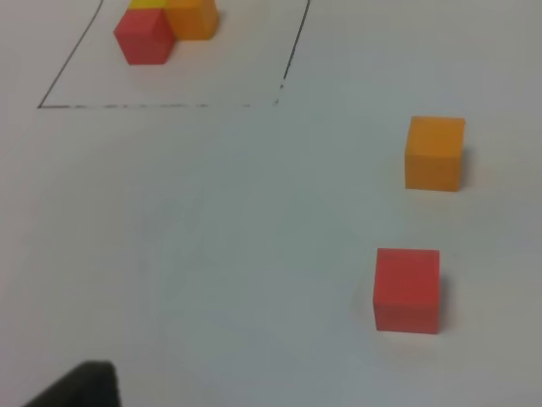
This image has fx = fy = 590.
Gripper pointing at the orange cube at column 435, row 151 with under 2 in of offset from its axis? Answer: No.
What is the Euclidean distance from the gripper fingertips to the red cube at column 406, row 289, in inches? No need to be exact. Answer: Approx. 10 in.
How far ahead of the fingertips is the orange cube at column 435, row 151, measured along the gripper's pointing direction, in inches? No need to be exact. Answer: Approx. 12 in.
